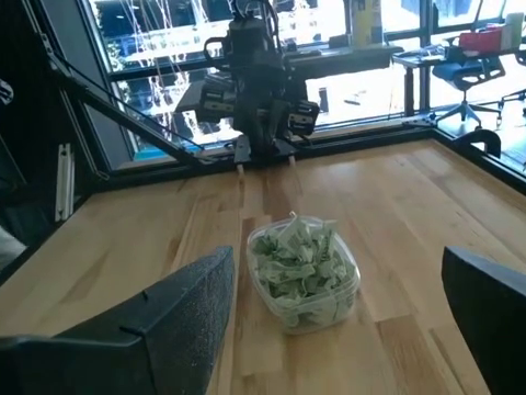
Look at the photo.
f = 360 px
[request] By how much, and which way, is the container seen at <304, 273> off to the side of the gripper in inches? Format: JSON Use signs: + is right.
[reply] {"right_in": -0.7}
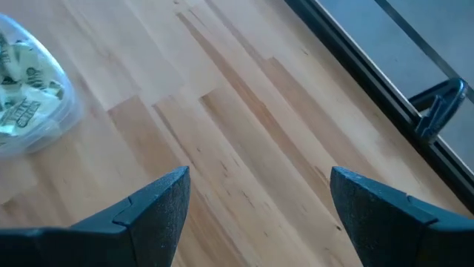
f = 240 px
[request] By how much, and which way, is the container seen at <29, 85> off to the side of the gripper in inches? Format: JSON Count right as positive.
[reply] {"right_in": -8.0}
